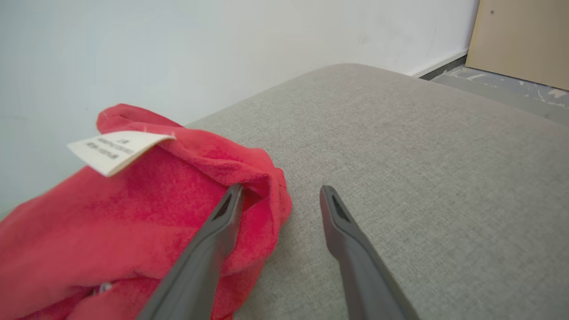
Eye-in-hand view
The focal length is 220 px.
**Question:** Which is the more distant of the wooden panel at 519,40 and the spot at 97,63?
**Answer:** wooden panel at 519,40

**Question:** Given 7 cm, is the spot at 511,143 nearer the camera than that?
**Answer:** no

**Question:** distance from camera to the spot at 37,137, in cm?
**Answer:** 46.7

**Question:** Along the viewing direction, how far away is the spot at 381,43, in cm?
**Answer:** 70.9

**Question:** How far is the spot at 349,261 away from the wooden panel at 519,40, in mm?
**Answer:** 1088

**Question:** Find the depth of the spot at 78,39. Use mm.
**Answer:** 417

